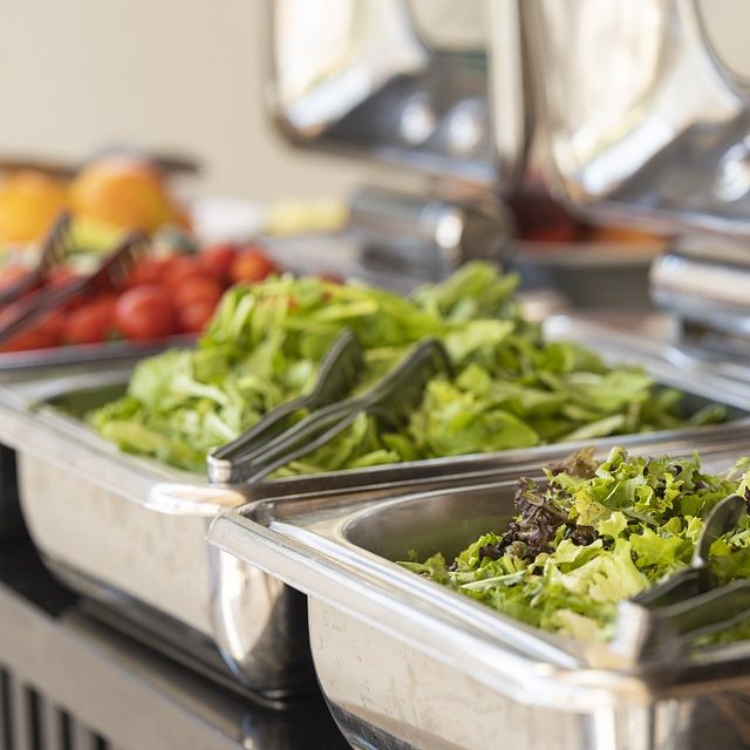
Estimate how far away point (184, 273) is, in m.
1.998
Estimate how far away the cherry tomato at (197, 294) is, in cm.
197.3
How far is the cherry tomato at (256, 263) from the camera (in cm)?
202.4
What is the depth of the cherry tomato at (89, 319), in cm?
193.7
